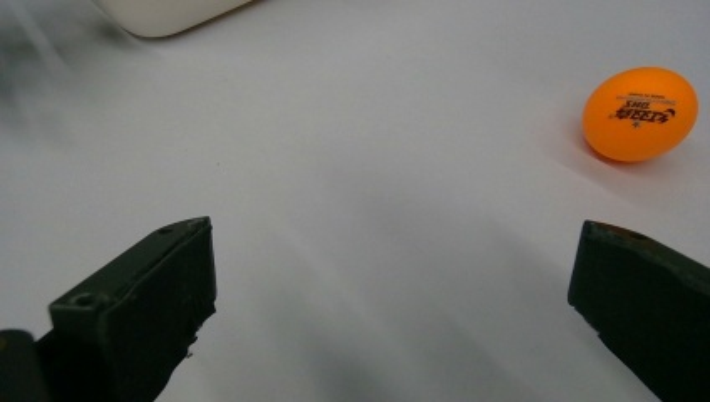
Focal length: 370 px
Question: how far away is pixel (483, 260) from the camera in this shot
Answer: Roughly 14.2 centimetres.

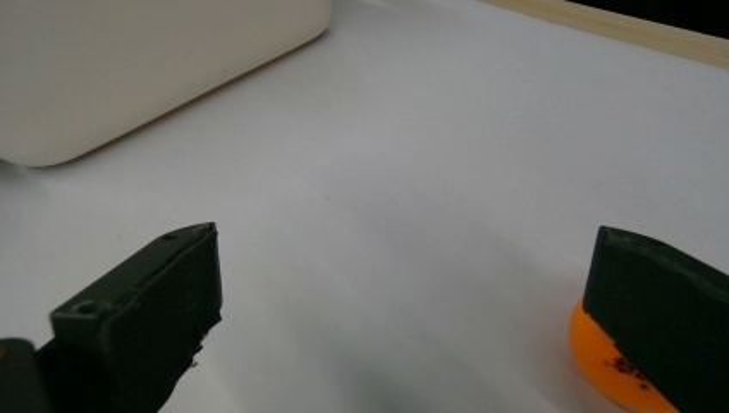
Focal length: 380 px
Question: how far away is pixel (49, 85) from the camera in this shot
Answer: Roughly 18.7 centimetres.

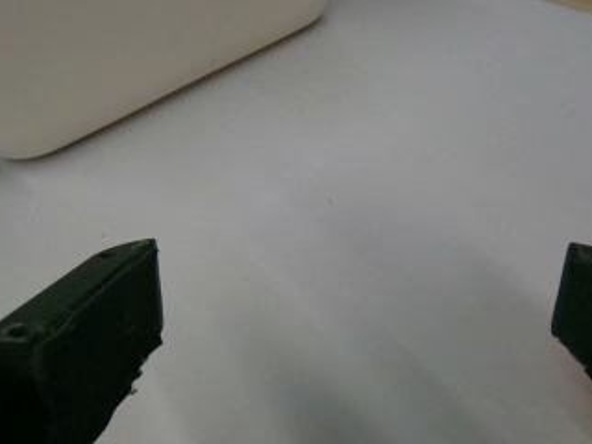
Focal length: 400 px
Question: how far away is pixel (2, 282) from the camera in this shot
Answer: Roughly 18.0 centimetres.

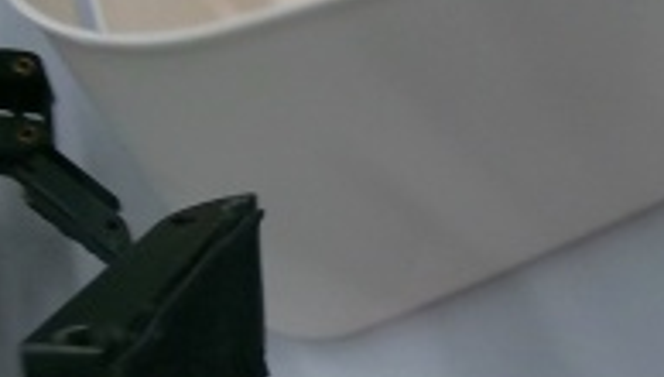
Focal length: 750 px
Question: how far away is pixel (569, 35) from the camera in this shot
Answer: Roughly 15.9 centimetres.

